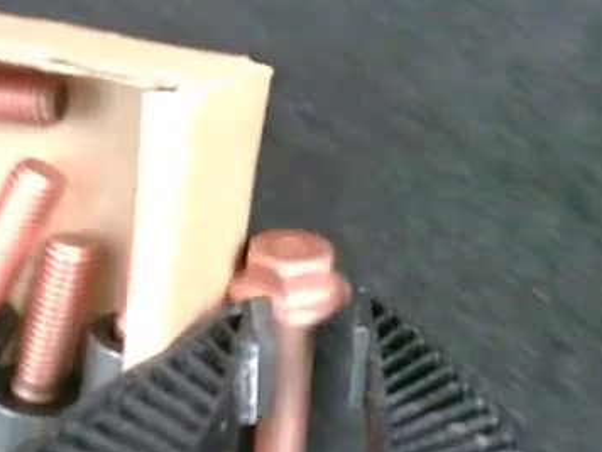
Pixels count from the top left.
**Turn the image upside down: which of the long bolt at (51,320) or the copper bolt at (24,202) would now appear higher?
1) the copper bolt
2) the long bolt**
2

**Seen through the front of a slide of this image, which side holds the cardboard box at (156,143), right or left?
1) right
2) left**
2

